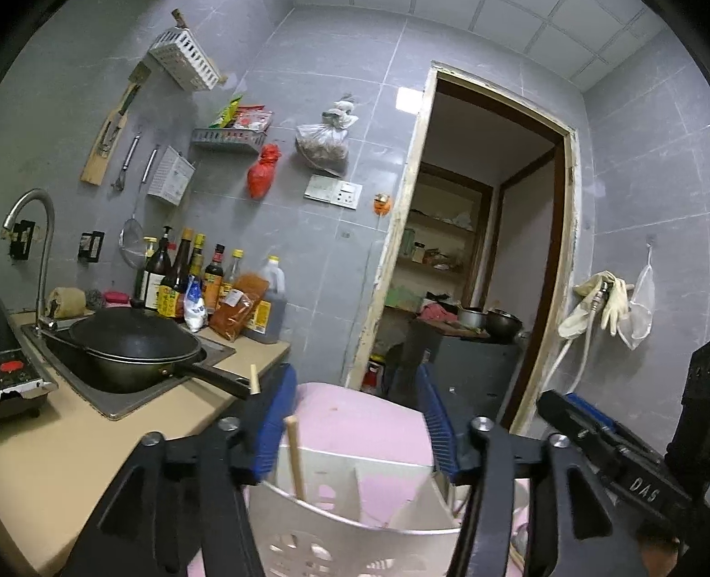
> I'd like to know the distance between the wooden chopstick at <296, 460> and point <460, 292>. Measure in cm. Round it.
224 centimetres.
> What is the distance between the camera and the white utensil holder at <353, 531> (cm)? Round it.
9 centimetres.
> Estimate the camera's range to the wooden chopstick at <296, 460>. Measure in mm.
116 millimetres.
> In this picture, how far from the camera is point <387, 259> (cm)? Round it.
87 centimetres.
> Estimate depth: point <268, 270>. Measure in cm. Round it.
79 centimetres.
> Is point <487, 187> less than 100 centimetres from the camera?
No.
